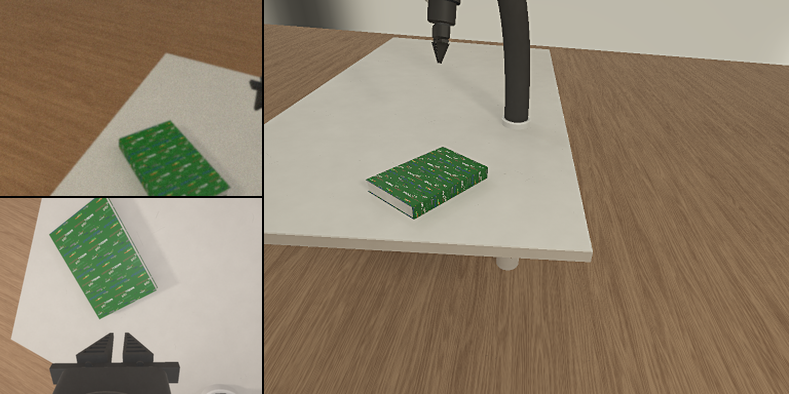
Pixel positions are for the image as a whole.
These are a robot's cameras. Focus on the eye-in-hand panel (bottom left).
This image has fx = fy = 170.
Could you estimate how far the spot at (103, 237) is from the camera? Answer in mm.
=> Depth: 359 mm.
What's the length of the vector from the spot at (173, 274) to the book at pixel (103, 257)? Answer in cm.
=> Roughly 15.4 cm.
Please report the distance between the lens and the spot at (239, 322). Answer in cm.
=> 36.4 cm, roughly.
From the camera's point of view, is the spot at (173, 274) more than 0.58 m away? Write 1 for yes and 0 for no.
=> 0
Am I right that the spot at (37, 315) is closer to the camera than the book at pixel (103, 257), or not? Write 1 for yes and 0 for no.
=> 0
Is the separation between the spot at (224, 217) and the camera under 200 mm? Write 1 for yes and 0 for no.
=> 0
